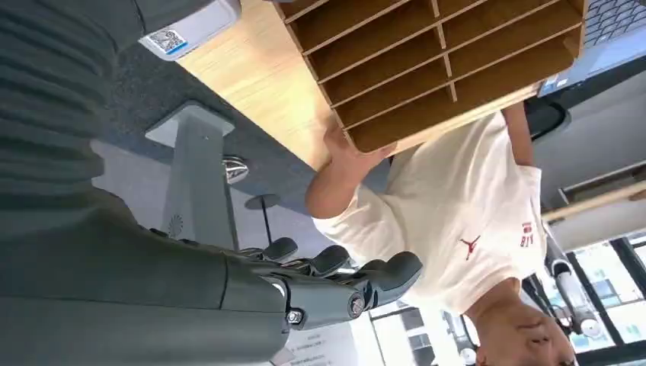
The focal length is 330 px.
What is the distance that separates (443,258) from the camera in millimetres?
710

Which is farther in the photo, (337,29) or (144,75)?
(144,75)

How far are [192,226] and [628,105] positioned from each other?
11.799 ft

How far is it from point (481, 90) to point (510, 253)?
0.602m

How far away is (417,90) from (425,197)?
0.505 meters

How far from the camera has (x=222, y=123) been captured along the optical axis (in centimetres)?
159.6

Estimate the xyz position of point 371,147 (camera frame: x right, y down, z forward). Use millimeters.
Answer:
(44, -35, 305)

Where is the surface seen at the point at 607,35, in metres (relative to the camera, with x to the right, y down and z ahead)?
(0.401, -0.211, 0.462)

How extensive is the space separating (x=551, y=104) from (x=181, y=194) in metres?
1.381

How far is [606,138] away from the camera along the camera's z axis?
111.48 inches

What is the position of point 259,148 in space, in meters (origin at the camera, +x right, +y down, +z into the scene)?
(-0.383, -0.219, 1.966)

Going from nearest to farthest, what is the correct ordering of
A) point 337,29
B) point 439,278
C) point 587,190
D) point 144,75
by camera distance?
point 337,29
point 439,278
point 144,75
point 587,190

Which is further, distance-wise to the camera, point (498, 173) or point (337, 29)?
point (498, 173)

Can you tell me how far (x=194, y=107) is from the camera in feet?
4.750

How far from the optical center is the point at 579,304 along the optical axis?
5.636 feet

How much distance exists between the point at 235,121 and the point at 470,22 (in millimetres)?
1540

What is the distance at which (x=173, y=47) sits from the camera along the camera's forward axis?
0.916ft

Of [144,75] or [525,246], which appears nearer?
[525,246]

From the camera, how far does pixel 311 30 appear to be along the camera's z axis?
0.243m

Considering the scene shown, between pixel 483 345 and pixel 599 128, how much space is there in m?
3.118

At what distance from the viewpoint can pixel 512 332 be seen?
664 mm

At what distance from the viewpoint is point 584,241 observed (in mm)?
2533

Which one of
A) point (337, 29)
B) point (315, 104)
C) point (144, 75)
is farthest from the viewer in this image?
point (144, 75)
